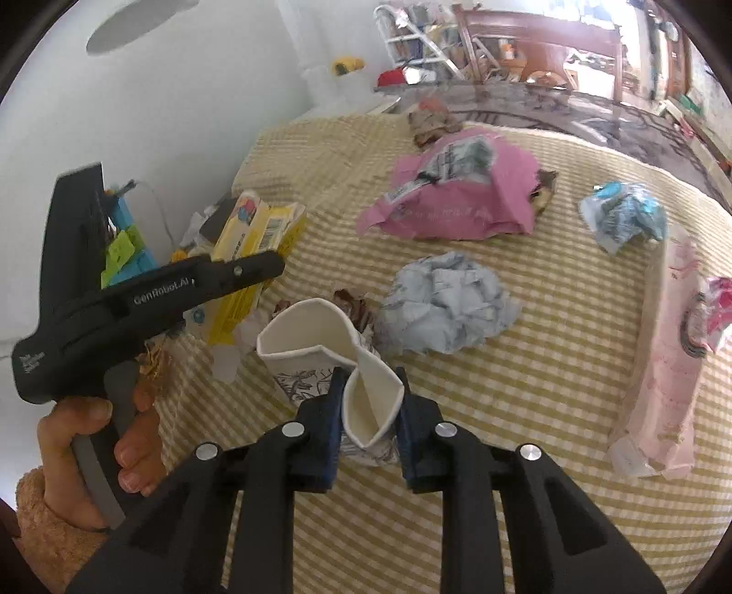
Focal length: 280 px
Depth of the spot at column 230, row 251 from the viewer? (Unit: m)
0.172 meters

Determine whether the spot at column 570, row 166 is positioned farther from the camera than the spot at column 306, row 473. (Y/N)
Y

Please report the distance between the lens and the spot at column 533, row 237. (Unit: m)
0.194 meters

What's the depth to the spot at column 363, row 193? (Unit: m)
0.293 meters

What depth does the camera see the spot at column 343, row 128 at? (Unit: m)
0.347 meters

